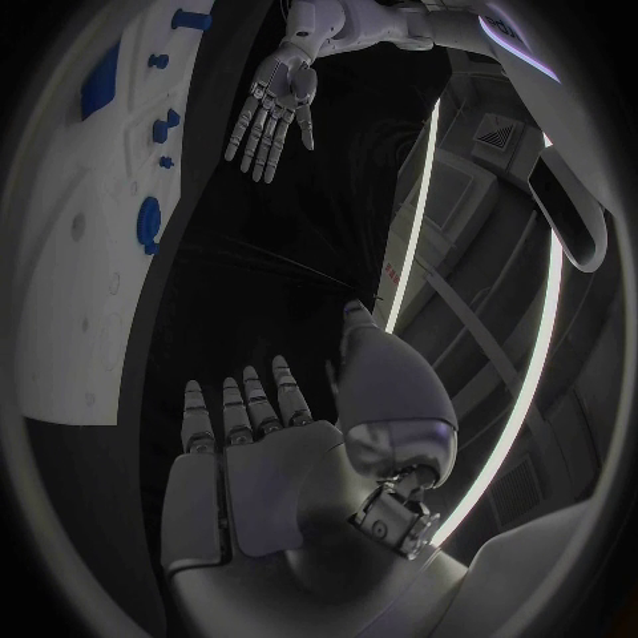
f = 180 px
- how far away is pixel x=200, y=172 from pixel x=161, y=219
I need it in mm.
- Straight line: 252 millimetres.
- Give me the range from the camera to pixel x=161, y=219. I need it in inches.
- It's roughly 9.8 inches from the lens.
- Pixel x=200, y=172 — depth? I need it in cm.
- Estimated at 39.9 centimetres.
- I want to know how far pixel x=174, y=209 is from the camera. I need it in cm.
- About 31.0 centimetres from the camera.
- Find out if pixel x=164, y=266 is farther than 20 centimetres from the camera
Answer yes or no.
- Yes.
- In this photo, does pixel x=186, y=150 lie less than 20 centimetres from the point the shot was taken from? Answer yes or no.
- No.
